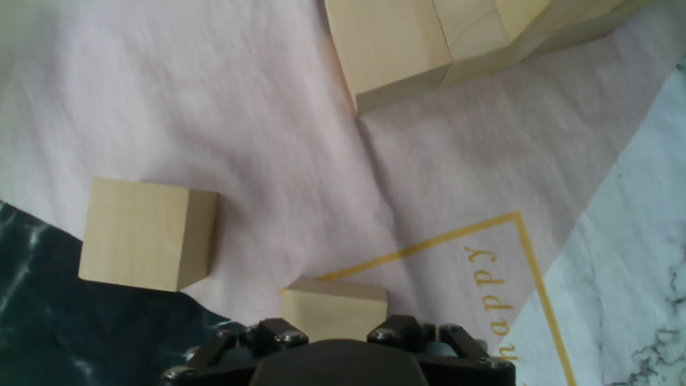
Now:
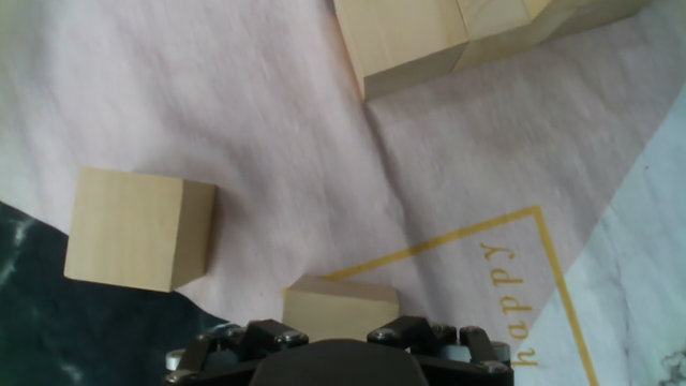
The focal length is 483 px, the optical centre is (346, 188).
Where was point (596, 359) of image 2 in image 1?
[572, 355]
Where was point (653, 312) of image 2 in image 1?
[625, 311]
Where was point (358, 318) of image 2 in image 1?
[351, 317]
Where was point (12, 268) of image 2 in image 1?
[26, 270]
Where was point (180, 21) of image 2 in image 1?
[185, 39]
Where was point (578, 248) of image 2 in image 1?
[555, 251]
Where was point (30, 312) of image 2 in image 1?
[44, 312]
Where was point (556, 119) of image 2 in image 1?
[535, 131]
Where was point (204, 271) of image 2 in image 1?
[207, 273]
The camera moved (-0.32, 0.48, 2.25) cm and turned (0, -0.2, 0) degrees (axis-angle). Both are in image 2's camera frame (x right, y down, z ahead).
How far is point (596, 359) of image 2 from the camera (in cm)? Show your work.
In image 1: (572, 355)
Lens distortion: small
Without the rotation = (572, 355) rotated by (0, 0.2, 0) degrees = (574, 355)
Parallax in x = 574 - 596 = -22 px
Pixels from centre = 574 - 346 = 228 px
Depth = (focal length × move right - pixels from centre × move ahead) / parallax = (483 × (-0.32) - 228 × 2.25) / (-22) = (-154.56 - 513) / (-22) = -667.56 / (-22) = 30.3 cm
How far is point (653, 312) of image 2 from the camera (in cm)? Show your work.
In image 1: (625, 311)
Lens distortion: small
Without the rotation = (625, 311) rotated by (0, 0.2, 0) degrees = (627, 311)
Parallax in x = 627 - 653 = -26 px
Pixels from centre = 627 - 346 = 281 px
Depth = (focal length × move right - pixels from centre × move ahead) / parallax = (483 × (-0.32) - 281 × 2.25) / (-26) = (-154.56 - 632.25) / (-26) = -786.81 / (-26) = 30.3 cm
